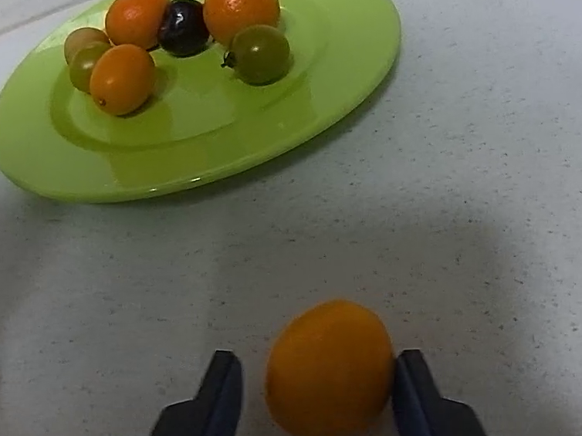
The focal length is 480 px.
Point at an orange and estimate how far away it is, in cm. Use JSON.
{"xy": [333, 360], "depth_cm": 10.5}
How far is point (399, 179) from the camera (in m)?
0.17
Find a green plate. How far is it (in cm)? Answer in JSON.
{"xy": [204, 127], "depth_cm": 19.6}
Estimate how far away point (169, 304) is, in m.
0.15
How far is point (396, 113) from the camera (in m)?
0.20
